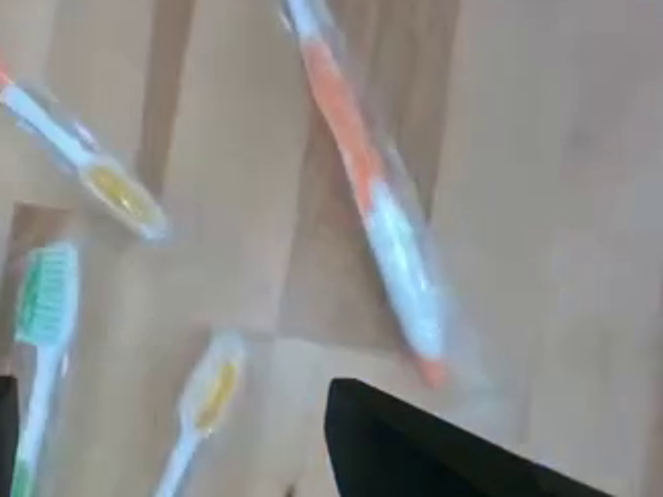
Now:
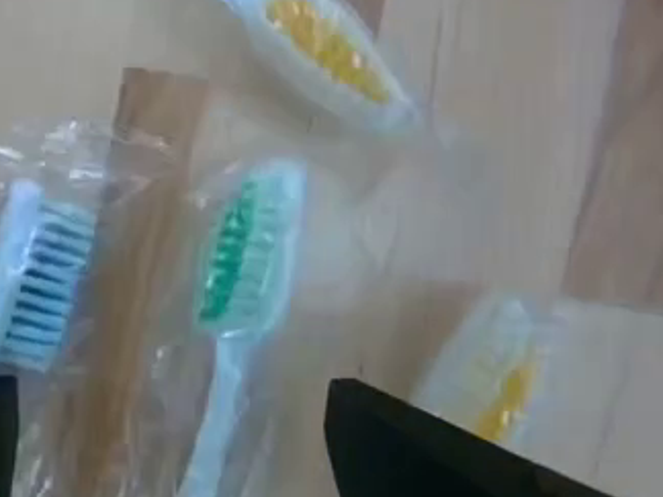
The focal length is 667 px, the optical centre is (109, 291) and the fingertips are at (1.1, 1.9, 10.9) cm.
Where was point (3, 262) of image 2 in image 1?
out of view
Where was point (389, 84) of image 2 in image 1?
[159, 217]
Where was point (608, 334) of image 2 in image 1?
[302, 356]
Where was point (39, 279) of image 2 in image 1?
out of view
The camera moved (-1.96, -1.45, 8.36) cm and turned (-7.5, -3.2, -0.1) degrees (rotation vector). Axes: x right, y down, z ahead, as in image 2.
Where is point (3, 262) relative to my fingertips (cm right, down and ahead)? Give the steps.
In image 1: out of view, so can't triangulate
Depth by eye ~ 10.6 cm
Right of the camera = (x - centre x) * depth / focal length = (3 - 109) * 10.6 / 667 = -1.7 cm
Down from the camera = (y - centre y) * depth / focal length = (262 - 291) * 10.6 / 667 = -0.5 cm
Offset = (right, down, depth) - fingertips = (-1.7, -0.5, 10.6) - (1.1, 1.9, 10.9) = (-2.8, -2.4, -0.3) cm
Between the fingers? no
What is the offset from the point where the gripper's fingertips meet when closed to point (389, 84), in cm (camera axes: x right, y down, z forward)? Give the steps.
In image 1: (159, 217)
Lens distortion: small
Without the rotation = (159, 217) rotated by (7.5, 3.2, 0.1) degrees = (199, 126)
Shift in x = 199 - 389 = -190 px
Pixels from centre = 199 - 109 = 90 px
Depth = (focal length * move right - pixels from centre * move ahead) / shift = (667 * (-1.96) - 90 * 8.36) / (-190) = (-1307.32 - 752.4) / (-190) = -2059.72 / (-190) = 10.8 cm
Right of the camera = (x - centre x) * depth / focal length = (389 - 109) * 10.8 / 667 = 4.5 cm
Down from the camera = (y - centre y) * depth / focal length = (84 - 291) * 10.8 / 667 = -3.4 cm
Offset = (right, down, depth) - fingertips = (4.5, -3.4, 10.8) - (1.1, 1.9, 10.9) = (3.4, -5.3, -0.1) cm
Between the fingers? no
